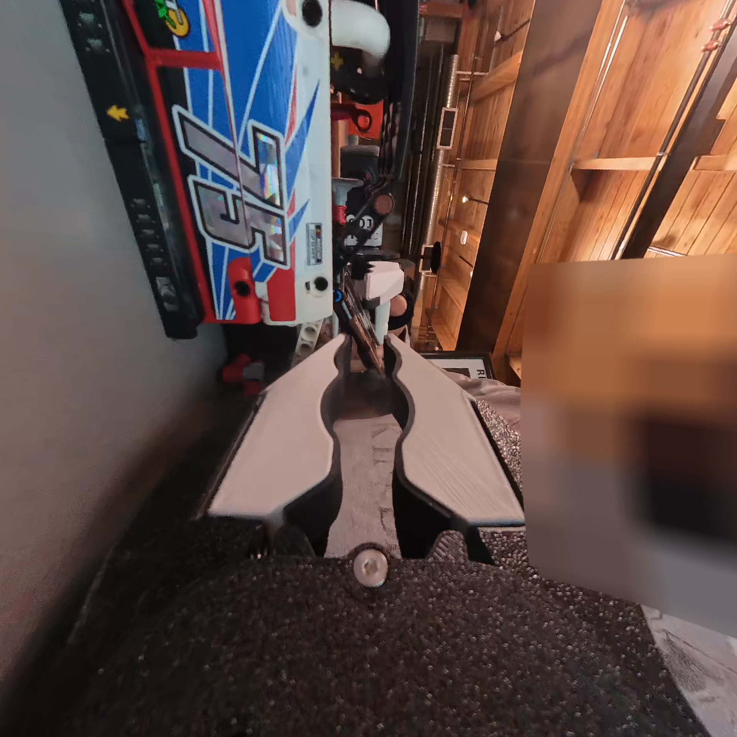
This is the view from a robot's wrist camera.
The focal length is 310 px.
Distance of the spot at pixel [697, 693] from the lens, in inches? 6.0 in.
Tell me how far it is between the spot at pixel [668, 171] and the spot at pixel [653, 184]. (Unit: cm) 15.0 cm.
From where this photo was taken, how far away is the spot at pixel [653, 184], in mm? 2342 mm.
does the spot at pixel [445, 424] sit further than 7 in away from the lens No.
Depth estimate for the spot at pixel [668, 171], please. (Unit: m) 2.195 m.
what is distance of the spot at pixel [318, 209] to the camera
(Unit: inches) 3.7 in.
